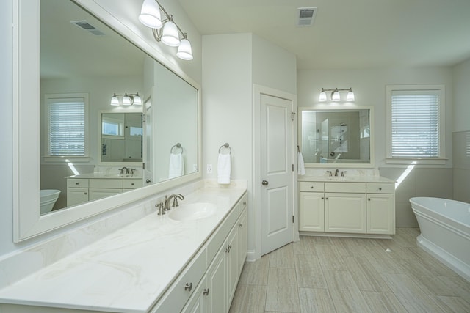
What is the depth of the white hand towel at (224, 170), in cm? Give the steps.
Edges: (224, 153), (224, 184)
Physical size ≈ 37.0 cm
Size in pixels = 184 − 153 = 31 px
Focal length ≈ 220 px
Depth = focal length × physical size / size in pixels = 220 × 37.0 / 31 = 262.6 cm
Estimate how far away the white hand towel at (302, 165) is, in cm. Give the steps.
Edges: (301, 153), (301, 175)
Physical size ≈ 36.3 cm
Size in pixels = 175 − 153 = 22 px
Depth = focal length × physical size / size in pixels = 220 × 36.3 / 22 = 363.0 cm
